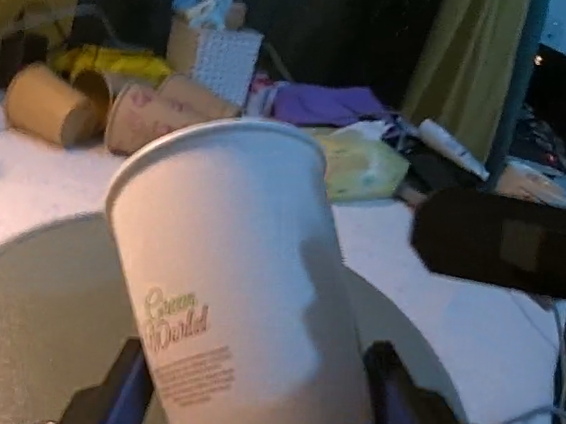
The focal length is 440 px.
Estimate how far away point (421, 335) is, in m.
0.294
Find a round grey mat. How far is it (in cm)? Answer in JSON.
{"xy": [8, 351], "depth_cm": 18.9}
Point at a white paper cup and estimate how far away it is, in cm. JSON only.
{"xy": [238, 294], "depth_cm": 9.7}
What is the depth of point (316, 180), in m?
0.115
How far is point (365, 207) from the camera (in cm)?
45.1
